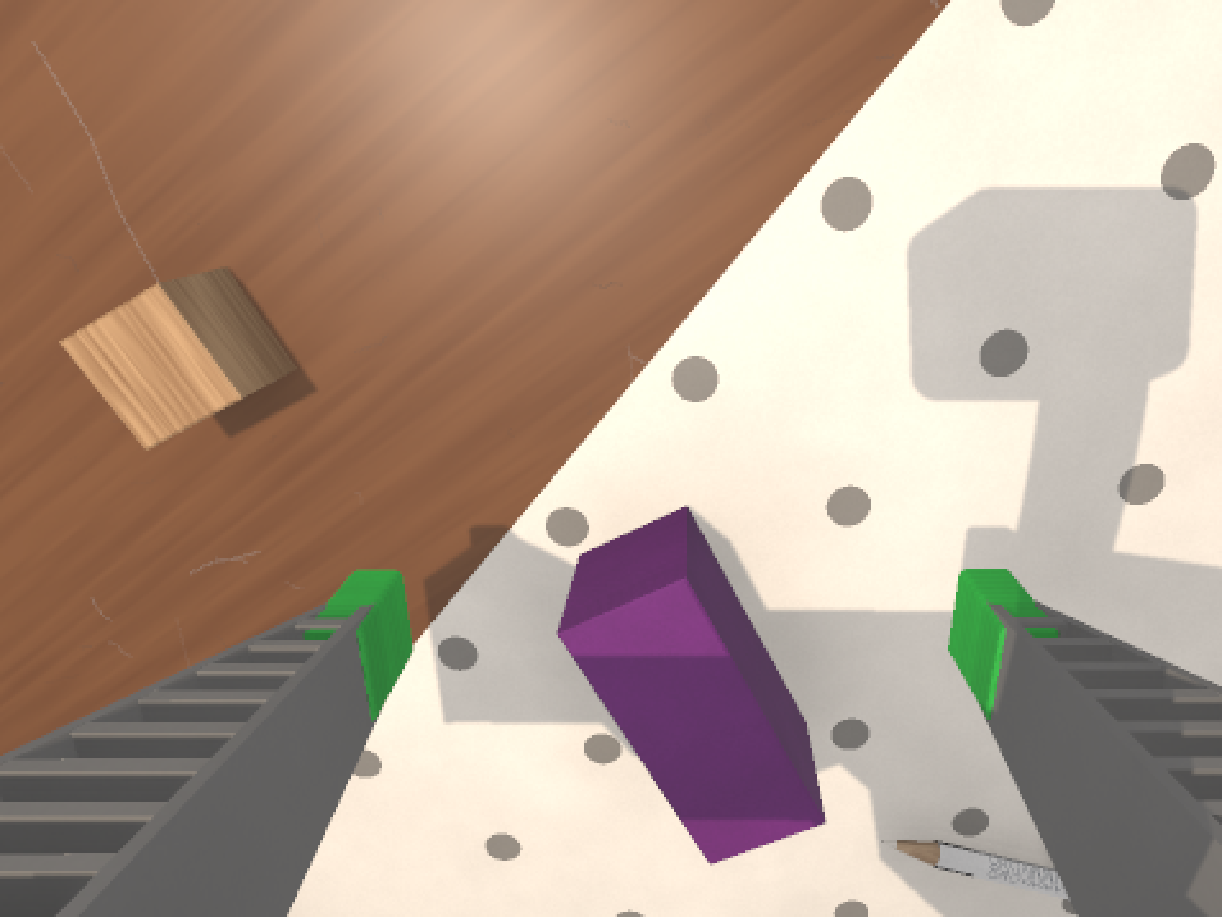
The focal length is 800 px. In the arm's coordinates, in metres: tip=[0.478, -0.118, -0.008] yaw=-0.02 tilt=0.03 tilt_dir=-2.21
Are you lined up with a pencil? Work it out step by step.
Pencil: at (982, 867)
Where the gripper would land: (680, 592)
Gap right in the image ~ 0.079 m
Gap up in the image ~ -0.097 m
Image right, in the arm's axes = (cos(yaw), sin(yaw)) = (cos(-0.02), sin(-0.02)) = (1.000, -0.020)
Image up, in the arm's axes = (-sin(yaw), cos(yaw)) = (0.020, 1.000)
Move = gap right * image right + gap up * image up = 0.079 * (1.000, -0.020) + (-0.097) * (0.020, 1.000) = (0.077, -0.099) m
Target = tip + move = (0.478, -0.118) + (0.077, -0.099) = (0.555, -0.217) m
Length of the move = sqrt(0.077**2 + (-0.099)**2) = 0.125 m
Lined up (within 0.02 m)? 0.125 >= 0.02, so no
